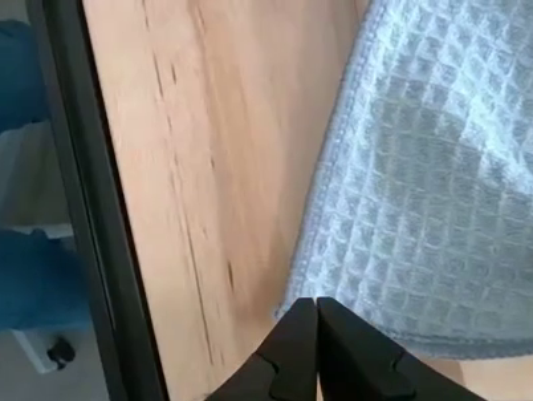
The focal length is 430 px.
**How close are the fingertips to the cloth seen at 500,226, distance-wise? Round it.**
My estimate: 5 centimeters.

